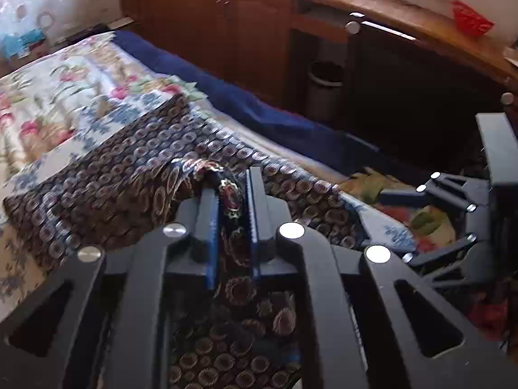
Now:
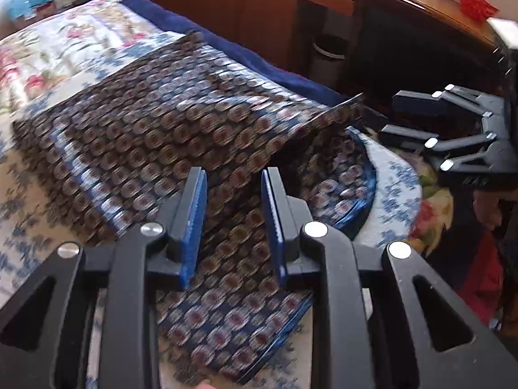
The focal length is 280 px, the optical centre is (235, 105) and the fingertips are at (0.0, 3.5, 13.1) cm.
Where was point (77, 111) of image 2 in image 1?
[66, 188]
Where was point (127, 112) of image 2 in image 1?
[116, 191]
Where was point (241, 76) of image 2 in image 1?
[230, 145]
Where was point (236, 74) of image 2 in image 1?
[224, 144]
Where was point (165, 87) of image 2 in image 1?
[151, 162]
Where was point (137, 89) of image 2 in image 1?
[124, 165]
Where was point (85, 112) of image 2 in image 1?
[74, 189]
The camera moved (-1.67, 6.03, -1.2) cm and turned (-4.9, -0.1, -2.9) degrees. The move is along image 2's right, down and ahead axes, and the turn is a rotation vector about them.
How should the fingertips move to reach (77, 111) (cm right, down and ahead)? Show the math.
Same point in image 1: (66, 188)
Lens distortion: too large to triangulate
Estimated depth: about 29.8 cm
Right of the camera: about -19.0 cm
Down from the camera: about 0.7 cm
Offset = (right, down, depth) - fingertips = (-19.0, 0.7, 29.8) - (0.0, 3.5, 13.1) = (-19.0, -2.8, 16.7) cm
Would the fingertips close on that exact spot? no
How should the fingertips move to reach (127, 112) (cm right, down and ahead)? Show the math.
Same point in image 1: (116, 191)
Lens distortion: too large to triangulate
Estimated depth: about 29.4 cm
Right of the camera: about -12.0 cm
Down from the camera: about 0.8 cm
Offset = (right, down, depth) - fingertips = (-12.0, 0.8, 29.4) - (0.0, 3.5, 13.1) = (-12.0, -2.7, 16.3) cm
Would the fingertips close on that exact spot? no
